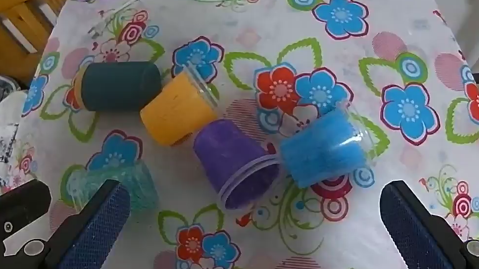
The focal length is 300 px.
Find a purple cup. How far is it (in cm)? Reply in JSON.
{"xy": [241, 172], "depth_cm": 25.2}
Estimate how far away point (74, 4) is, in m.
0.530
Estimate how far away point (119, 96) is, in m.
0.348
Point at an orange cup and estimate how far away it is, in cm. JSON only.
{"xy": [184, 105], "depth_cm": 30.8}
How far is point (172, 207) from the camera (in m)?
0.312
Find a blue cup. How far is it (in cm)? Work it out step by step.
Pixel: (334, 145)
Edge pixels: (288, 172), (366, 129)
Apparent span = sqrt((366 - 288)^2 + (172 - 129)^2) = 89 px
True span ≈ 8.2 cm
Depth = focal length * true span / apparent span = 300 * 8.2 / 89 = 27.6 cm
